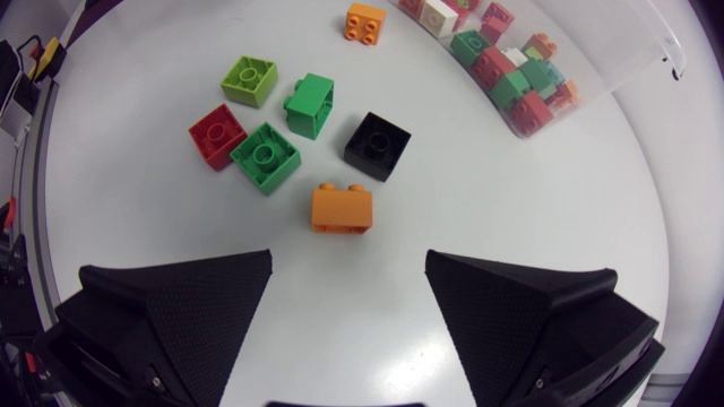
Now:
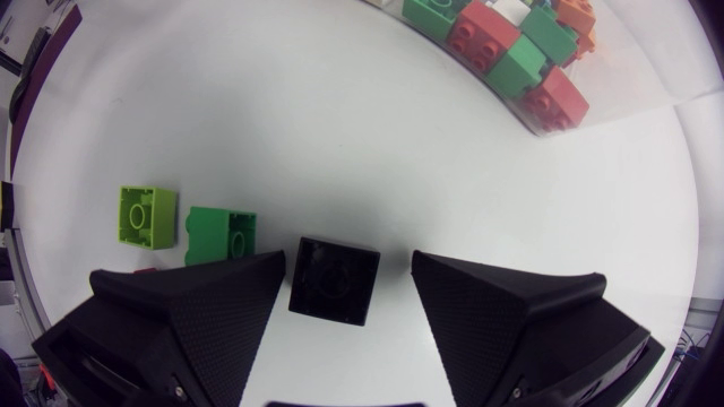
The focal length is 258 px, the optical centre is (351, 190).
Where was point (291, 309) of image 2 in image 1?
[345, 152]
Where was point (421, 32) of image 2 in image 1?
[457, 60]
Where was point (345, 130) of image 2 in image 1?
[400, 89]
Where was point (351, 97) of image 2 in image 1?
[408, 76]
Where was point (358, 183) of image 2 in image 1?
[400, 116]
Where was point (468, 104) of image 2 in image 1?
[475, 104]
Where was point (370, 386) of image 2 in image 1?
[367, 263]
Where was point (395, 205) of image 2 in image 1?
[419, 135]
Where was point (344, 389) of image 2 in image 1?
[344, 260]
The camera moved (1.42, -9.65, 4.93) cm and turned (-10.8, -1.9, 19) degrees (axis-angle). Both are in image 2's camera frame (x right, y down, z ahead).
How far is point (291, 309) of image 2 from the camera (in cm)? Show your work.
Same point in image 1: (345, 152)
Lens distortion: too large to triangulate
Depth ≈ 9.5 cm
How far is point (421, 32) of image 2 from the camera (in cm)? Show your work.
Same point in image 1: (457, 60)
Lens distortion: too large to triangulate
Depth ≈ 13.4 cm
